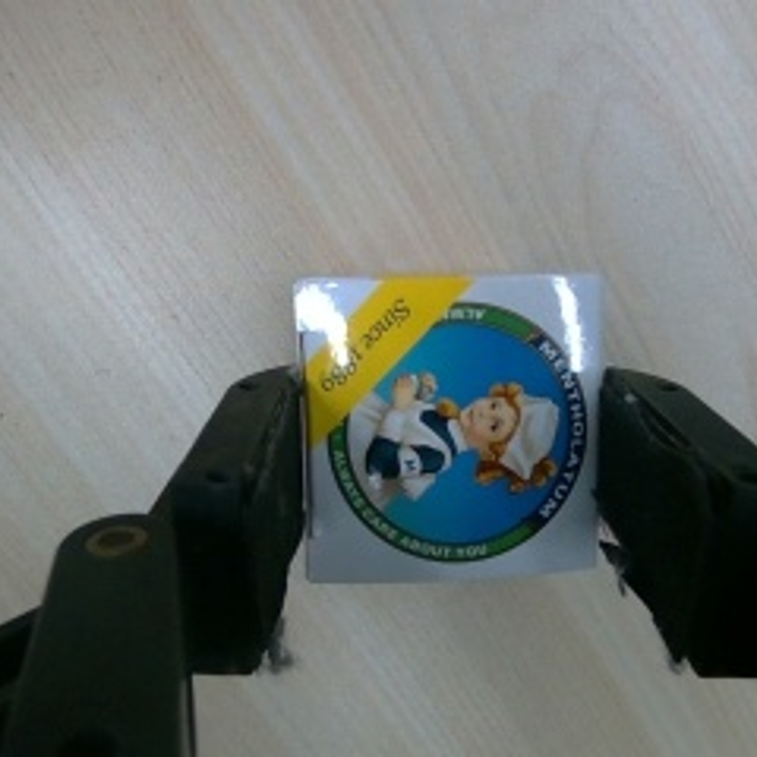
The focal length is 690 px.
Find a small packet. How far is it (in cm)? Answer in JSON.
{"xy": [452, 361], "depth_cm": 10.0}
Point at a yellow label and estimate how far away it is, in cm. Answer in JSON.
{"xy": [408, 304], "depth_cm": 10.0}
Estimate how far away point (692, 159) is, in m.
0.154
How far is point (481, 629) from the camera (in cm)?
17.2
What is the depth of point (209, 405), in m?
0.159
